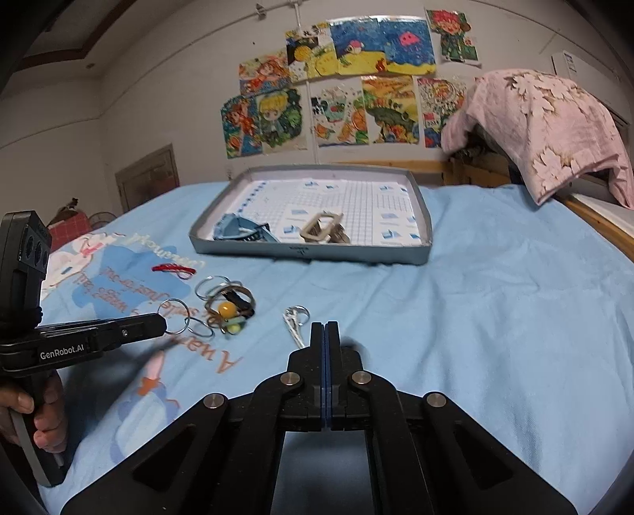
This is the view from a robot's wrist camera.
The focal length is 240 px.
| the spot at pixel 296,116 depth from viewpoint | 110 centimeters |
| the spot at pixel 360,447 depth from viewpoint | 10 centimeters |
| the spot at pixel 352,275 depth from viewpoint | 27 centimeters |
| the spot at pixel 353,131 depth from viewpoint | 107 centimeters |
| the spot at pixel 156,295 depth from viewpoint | 26 centimeters |
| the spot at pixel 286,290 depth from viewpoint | 26 centimeters |
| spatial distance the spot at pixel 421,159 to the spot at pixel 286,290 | 112 centimeters |
